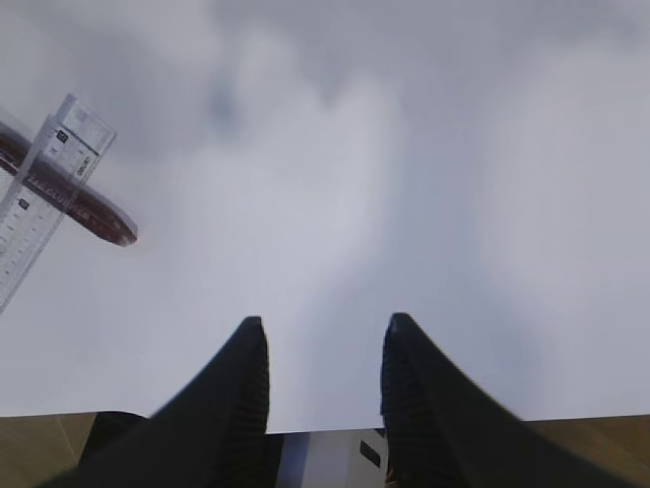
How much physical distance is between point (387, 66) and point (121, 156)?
141mm

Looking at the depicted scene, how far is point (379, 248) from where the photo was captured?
255 millimetres

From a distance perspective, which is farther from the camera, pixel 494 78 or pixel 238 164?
pixel 238 164

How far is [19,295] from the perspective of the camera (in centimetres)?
29.8

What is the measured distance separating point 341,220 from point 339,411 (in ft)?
0.399

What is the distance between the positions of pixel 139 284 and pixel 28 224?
0.213 feet

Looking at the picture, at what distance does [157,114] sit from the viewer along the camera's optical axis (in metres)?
0.245

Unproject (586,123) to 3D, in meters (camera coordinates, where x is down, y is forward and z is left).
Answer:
(-0.044, 0.220, -0.113)

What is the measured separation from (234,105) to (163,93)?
3.5 cm

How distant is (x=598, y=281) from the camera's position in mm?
246

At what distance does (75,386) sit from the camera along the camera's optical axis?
1.045 feet

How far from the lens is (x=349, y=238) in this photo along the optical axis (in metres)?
0.255

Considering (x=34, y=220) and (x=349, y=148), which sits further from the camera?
(x=34, y=220)

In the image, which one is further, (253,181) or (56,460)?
(56,460)

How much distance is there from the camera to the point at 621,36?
8.12 inches

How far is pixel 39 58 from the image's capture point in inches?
9.61

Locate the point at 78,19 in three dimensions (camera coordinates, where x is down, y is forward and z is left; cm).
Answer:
(-9.6, 23.4, 11.6)
